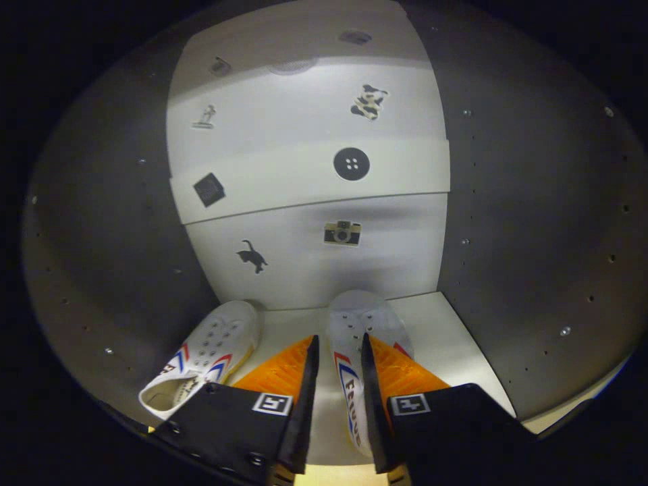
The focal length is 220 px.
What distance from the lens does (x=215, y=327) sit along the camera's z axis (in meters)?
0.244

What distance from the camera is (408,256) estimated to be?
12.04 inches

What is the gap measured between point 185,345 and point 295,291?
195 millimetres

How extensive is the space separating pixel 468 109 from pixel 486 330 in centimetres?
28.3

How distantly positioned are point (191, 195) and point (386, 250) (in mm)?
299

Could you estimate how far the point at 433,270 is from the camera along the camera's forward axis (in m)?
0.314

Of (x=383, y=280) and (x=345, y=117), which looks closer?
(x=345, y=117)

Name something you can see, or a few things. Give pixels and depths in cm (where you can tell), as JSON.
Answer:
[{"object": "shoe cabinet", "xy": [516, 223], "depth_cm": 13.5}, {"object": "cabinet floor", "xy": [449, 337], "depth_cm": 21.2}, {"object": "white sneaker", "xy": [358, 324]}]

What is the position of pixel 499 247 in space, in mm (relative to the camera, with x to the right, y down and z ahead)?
(168, 3, 164)

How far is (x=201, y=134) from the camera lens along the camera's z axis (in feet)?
0.775

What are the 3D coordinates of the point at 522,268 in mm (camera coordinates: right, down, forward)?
(169, 24, 132)

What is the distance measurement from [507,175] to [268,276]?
13.21 inches

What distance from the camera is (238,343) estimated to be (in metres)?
0.223

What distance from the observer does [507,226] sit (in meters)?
0.150

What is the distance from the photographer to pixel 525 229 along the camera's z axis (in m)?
0.124

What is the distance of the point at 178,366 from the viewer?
0.165 meters

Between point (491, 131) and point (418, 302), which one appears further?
point (418, 302)

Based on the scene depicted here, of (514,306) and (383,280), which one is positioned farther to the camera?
(383,280)
